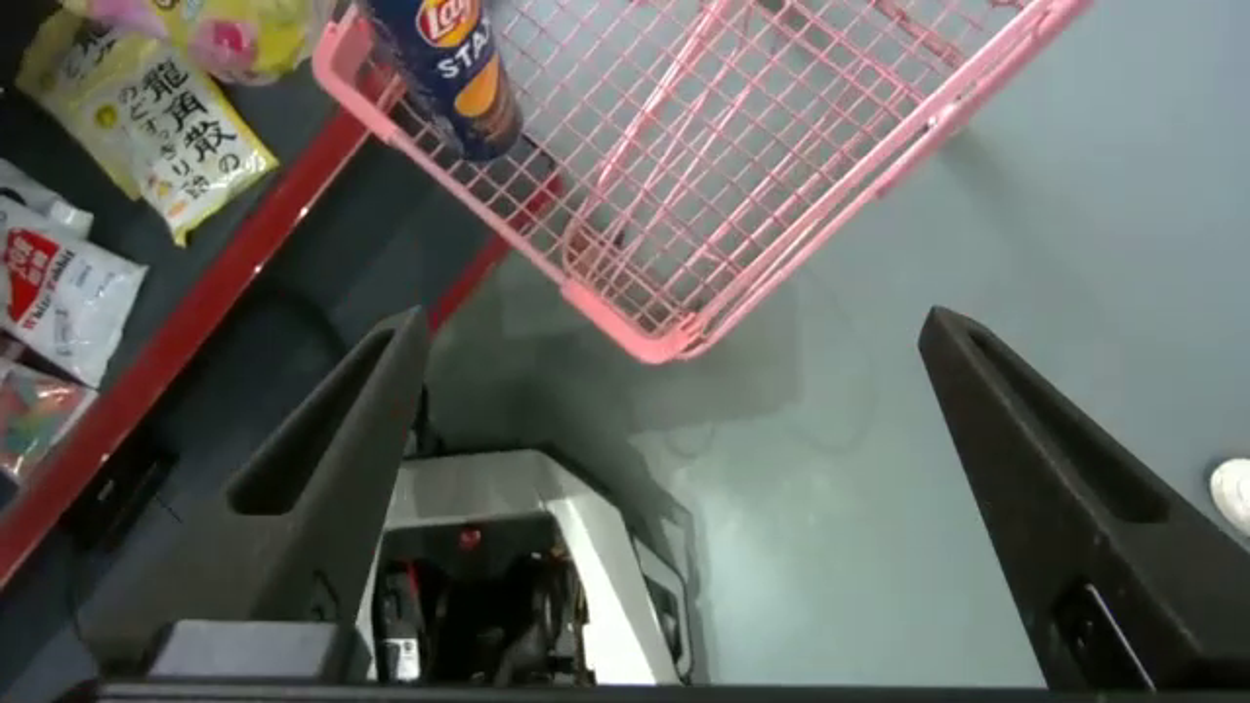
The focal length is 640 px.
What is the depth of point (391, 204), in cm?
105.1
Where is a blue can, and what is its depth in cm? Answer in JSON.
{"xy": [450, 81], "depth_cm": 40.0}
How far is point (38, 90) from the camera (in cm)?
65.0
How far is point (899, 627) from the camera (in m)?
1.027
